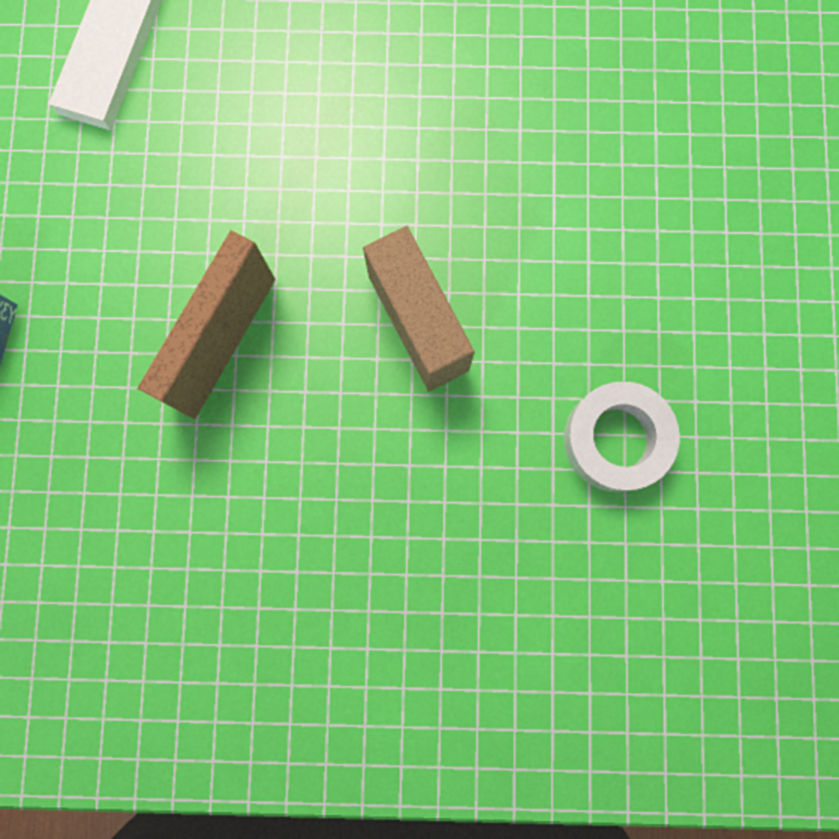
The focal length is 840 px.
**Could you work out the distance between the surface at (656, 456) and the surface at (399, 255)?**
161 mm

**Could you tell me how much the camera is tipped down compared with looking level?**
82°

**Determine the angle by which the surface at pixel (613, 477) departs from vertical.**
89°

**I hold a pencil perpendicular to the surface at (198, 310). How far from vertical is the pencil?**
0°

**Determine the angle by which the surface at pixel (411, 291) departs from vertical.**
90°

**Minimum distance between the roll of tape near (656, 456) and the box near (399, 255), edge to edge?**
57 mm

